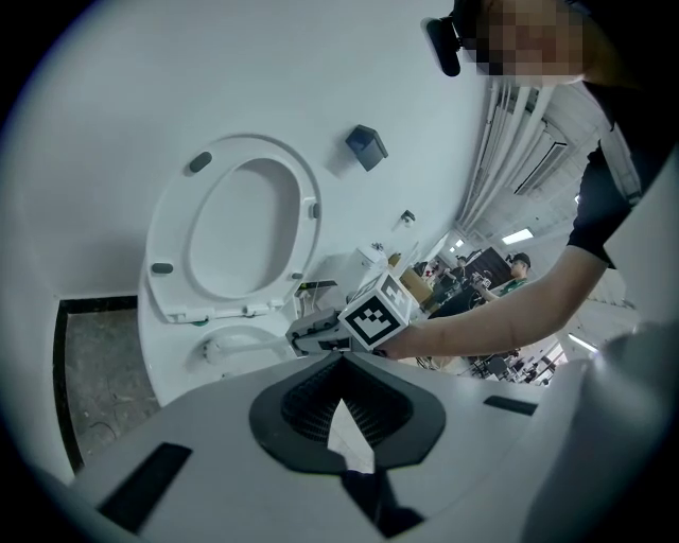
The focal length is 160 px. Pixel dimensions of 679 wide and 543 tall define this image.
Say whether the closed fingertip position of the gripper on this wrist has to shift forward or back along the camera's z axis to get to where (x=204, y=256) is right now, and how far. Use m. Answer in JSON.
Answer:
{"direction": "forward", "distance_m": 0.159}

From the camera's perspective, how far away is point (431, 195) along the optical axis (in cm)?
158.9

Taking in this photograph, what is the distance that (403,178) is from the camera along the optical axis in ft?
3.504

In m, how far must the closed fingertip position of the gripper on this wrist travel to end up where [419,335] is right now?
0.146

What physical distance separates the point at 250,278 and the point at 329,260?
0.926 m

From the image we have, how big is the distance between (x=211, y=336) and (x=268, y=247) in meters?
0.279

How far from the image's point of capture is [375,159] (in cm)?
64.5

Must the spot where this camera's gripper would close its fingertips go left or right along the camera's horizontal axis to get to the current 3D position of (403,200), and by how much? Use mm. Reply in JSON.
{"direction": "right", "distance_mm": 580}

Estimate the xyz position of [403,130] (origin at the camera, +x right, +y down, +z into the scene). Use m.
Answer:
(0.373, -0.806, 0.708)

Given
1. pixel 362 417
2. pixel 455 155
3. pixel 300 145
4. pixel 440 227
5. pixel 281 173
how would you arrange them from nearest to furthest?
pixel 362 417
pixel 281 173
pixel 300 145
pixel 455 155
pixel 440 227

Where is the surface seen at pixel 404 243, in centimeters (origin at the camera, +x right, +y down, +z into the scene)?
(96.9, -40.8, 223.4)

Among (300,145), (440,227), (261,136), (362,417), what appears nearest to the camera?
(362,417)

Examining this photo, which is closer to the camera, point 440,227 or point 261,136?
point 261,136

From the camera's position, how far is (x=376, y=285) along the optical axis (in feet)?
0.631

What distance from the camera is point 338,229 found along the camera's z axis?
3.504 feet

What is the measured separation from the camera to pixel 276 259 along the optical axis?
16.00 inches

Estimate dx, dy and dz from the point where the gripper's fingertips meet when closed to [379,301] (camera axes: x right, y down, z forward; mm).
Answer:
(40, -17, 76)

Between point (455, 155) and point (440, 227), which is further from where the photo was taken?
point (440, 227)

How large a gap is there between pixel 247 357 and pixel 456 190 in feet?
9.952

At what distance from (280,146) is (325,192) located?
533mm

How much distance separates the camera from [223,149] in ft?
0.619

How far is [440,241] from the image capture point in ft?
13.234

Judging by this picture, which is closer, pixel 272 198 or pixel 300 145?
pixel 272 198

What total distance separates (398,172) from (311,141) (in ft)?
2.368

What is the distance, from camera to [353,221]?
1.100 meters

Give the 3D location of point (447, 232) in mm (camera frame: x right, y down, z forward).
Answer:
(3020, -1071, 3909)

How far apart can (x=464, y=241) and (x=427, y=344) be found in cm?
543.2
